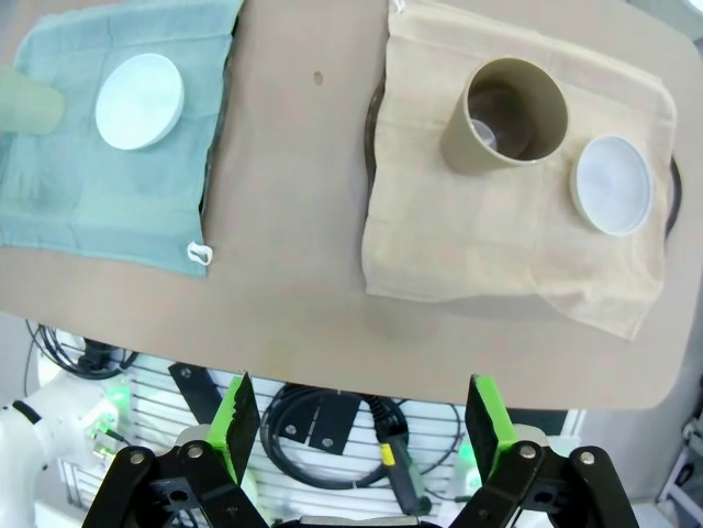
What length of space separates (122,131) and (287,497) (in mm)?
641

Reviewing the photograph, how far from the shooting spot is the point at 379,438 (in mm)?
585

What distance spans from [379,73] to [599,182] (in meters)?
0.294

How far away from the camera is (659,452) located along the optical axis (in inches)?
57.31

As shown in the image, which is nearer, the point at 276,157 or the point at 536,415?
the point at 276,157

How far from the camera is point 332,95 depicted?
421 millimetres

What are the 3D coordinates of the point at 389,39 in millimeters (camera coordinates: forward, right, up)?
(381, 40, 252)

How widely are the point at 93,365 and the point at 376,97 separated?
0.619 metres

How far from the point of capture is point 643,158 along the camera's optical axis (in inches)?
14.34

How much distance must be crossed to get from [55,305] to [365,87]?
511 millimetres

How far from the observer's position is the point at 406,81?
39.8 centimetres

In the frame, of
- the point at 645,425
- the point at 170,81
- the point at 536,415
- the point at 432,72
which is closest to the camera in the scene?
the point at 170,81

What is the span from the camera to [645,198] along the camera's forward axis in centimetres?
37.5

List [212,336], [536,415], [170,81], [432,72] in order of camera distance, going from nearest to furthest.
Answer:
[170,81] < [432,72] < [212,336] < [536,415]

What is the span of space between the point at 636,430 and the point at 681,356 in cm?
142.0

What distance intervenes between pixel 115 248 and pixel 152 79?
21.3 centimetres

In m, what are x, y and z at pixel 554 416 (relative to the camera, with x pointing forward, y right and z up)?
(0.603, 0.351, -0.251)

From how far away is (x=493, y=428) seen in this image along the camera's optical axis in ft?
0.348

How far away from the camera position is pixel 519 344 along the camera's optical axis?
452 millimetres

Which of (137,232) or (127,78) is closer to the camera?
(127,78)

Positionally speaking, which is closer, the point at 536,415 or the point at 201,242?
the point at 201,242

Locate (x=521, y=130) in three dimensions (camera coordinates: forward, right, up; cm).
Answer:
(34.4, 16.2, 13.6)

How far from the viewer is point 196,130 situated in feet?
1.366
